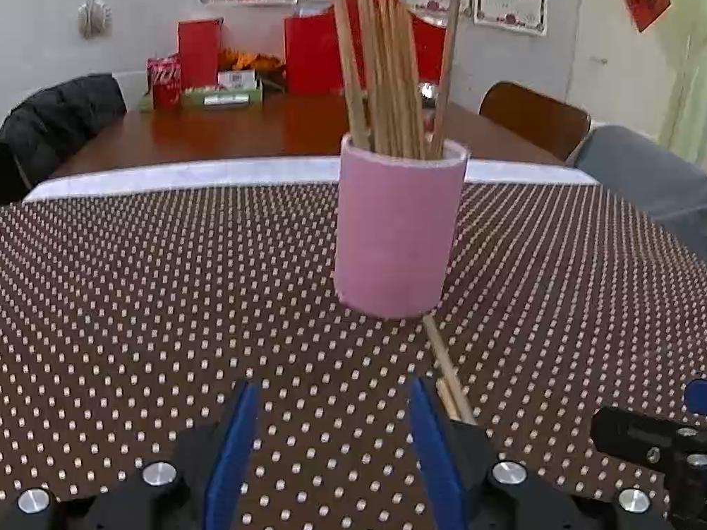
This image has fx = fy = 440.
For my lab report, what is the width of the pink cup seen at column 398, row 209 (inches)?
3 inches wide.
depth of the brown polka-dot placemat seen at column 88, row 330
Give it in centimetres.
26 centimetres.
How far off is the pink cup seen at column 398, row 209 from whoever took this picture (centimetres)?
Estimated at 25 centimetres.
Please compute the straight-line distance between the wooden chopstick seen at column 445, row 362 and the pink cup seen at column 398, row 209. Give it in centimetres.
That's roughly 9 centimetres.
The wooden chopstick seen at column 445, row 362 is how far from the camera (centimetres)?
Somewhere near 25 centimetres.
